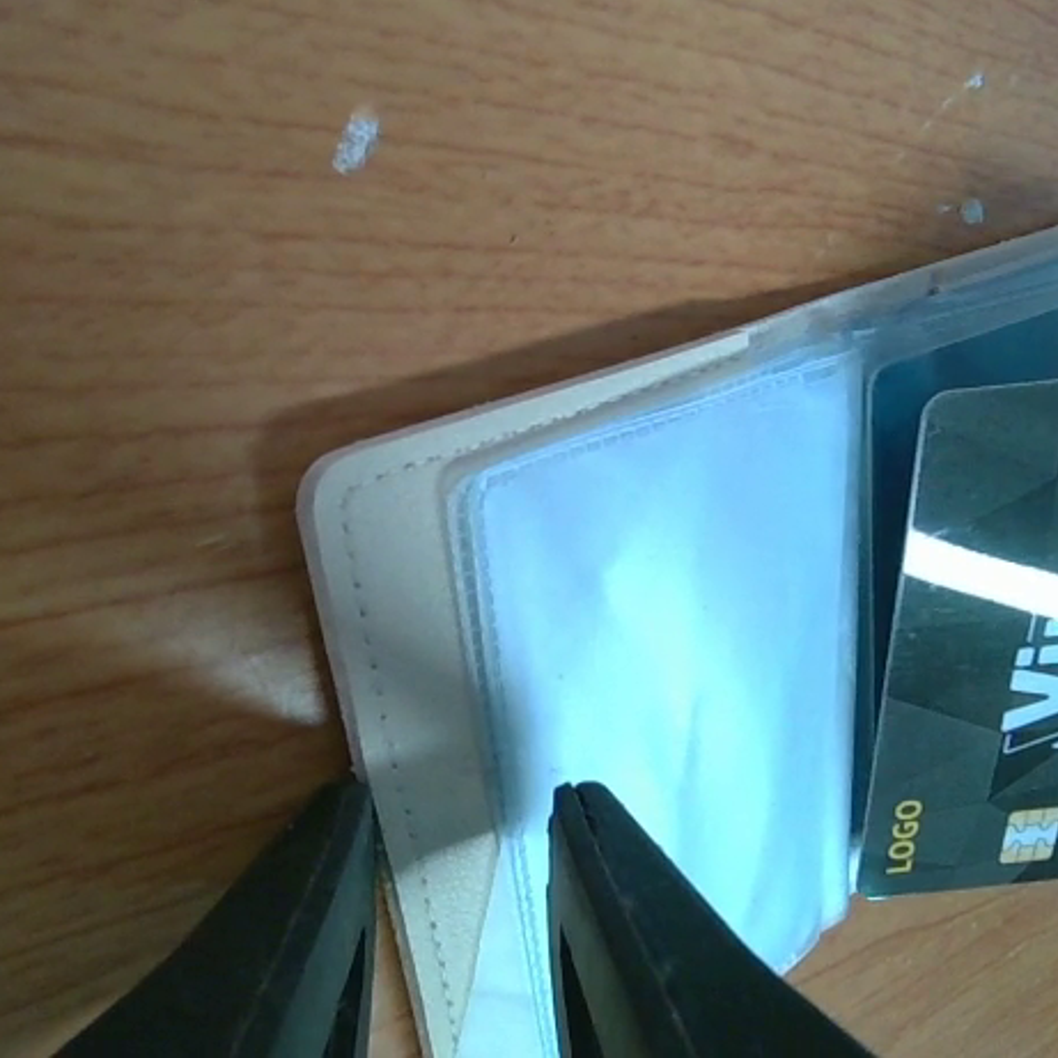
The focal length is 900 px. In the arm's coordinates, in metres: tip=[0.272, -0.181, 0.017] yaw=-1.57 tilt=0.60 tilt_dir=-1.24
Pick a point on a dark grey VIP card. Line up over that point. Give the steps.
Dark grey VIP card: pixel (1027, 769)
Going straight down, the gripper lands at: (434, 817)
Gap right in the picture ≈ 0.094 m
Gap up in the picture ≈ -0.015 m (measured parallel to the ground, though from here the point appears above the landing spot)
Picture right, in the arm's axes = (cos(yaw), sin(yaw)) = (cos(-1.57), sin(-1.57)) = (0.001, -1.000)
Picture up, in the arm's axes = (-sin(yaw), cos(yaw)) = (1.000, 0.001)
Move = gap right × picture right + gap up × picture up = 0.094 × (0.001, -1.000) + (-0.015) × (1.000, 0.001) = (-0.015, -0.094) m
Goal = tip + move = (0.272, -0.181) + (-0.015, -0.094) = (0.257, -0.275) m
Distance to move = √((-0.015)² + (-0.094)²) = 0.095 m
Lined up before the move (within 0.02 m)? 0.095 ≥ 0.02, so no
